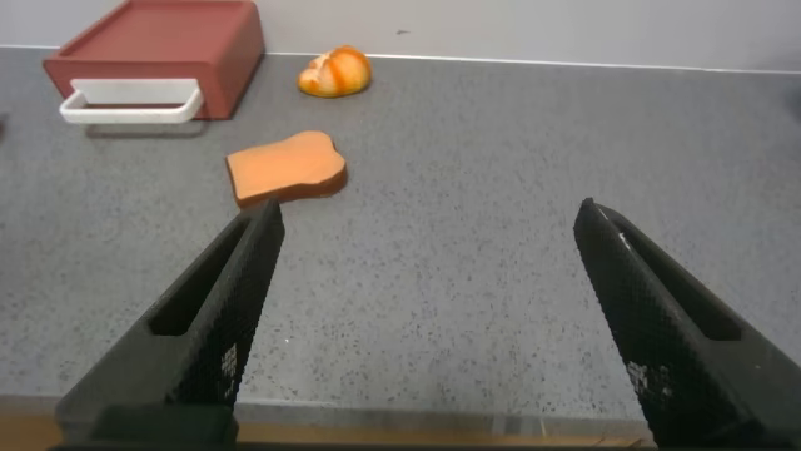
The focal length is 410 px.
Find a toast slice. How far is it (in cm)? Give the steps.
Position in the image: (287, 168)
Opposite edges: (230, 176), (343, 159)
Size in the image = √((343 − 230)² + (176 − 159)²) = 114 px
True size ≈ 11.7 cm
Distance = focal length × true size ÷ size in the image = 410 × 11.7 ÷ 114 = 42.1 cm
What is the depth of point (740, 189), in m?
0.444
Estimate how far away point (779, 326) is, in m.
0.327
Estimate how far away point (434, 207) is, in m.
0.418
